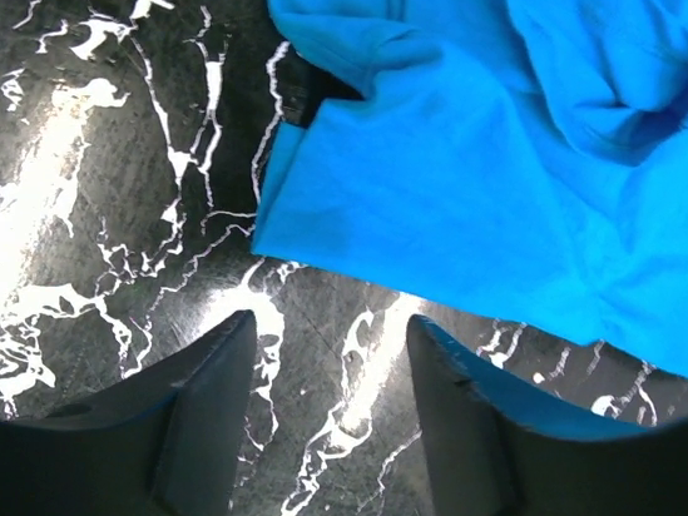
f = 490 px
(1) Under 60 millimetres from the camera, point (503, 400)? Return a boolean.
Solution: false
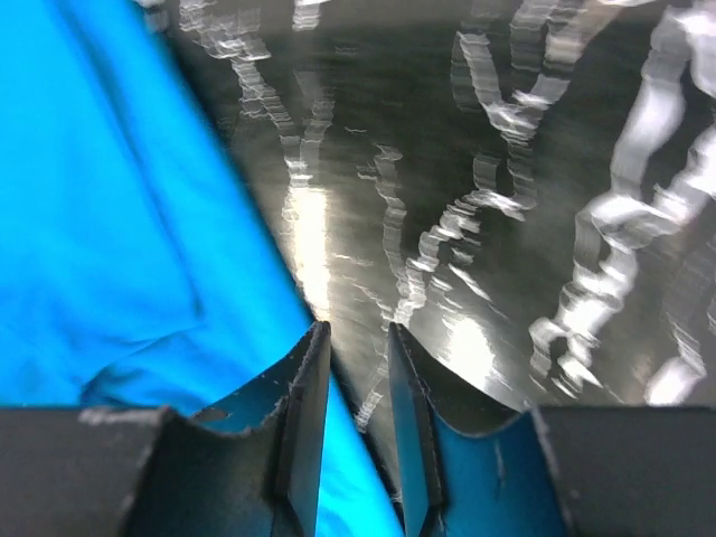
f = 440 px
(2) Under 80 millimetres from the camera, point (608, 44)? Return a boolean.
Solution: false
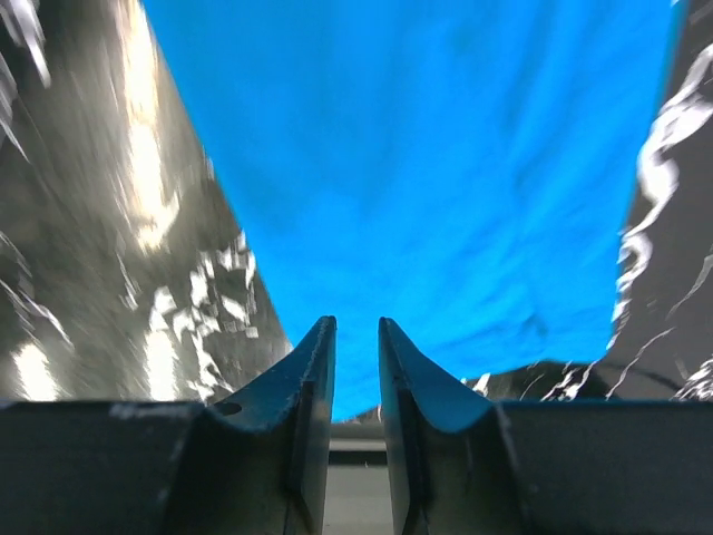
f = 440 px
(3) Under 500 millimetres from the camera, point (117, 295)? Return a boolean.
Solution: true
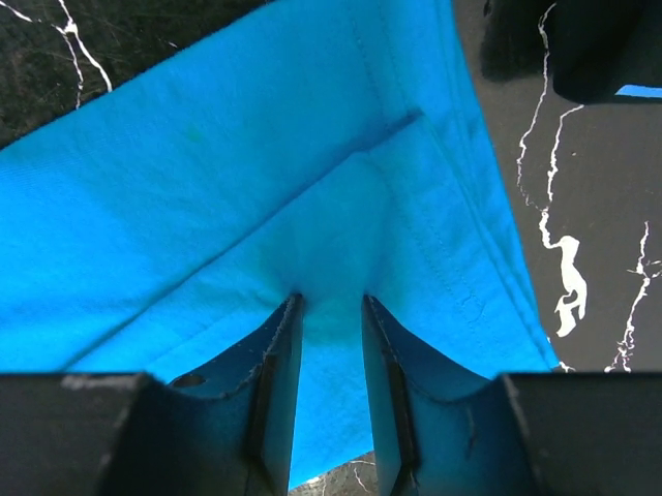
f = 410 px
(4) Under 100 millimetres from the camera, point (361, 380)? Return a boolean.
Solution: false
